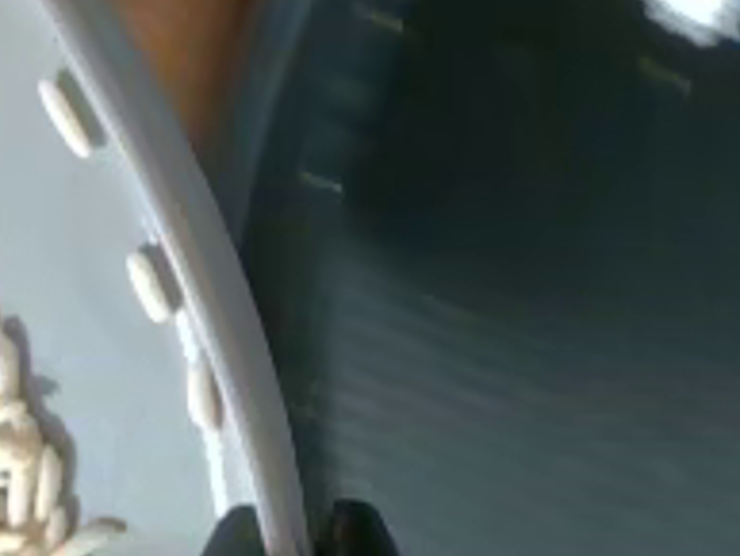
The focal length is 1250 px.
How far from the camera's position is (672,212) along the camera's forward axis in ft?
0.666

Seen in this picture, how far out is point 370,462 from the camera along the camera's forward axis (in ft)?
0.742

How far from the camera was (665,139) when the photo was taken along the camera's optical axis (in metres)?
0.202

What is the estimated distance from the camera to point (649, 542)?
0.212 metres

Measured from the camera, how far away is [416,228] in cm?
22.1

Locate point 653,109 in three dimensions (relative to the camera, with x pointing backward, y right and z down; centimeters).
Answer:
(-20.2, 4.6, -2.8)

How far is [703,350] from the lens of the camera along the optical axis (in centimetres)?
20.5

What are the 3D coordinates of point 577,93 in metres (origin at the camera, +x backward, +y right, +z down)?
(-0.207, 0.034, -0.031)

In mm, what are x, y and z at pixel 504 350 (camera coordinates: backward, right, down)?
(-217, 23, 12)

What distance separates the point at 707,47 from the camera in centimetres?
19.6

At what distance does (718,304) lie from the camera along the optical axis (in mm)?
203

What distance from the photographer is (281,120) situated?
224mm
